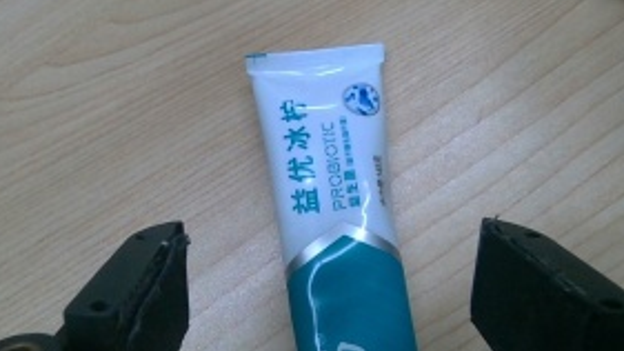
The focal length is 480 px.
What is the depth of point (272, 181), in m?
0.152
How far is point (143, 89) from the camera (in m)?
0.179
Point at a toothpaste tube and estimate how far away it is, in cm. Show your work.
Location: (316, 87)
Edges: (288, 278), (400, 265)
Size in the image = sqrt((400 - 288)^2 + (278 - 265)^2) = 113 px
True size: about 3.3 cm
Depth = focal length * true size / size in the image = 480 * 3.3 / 113 = 14.0 cm
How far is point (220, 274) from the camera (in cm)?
16.3
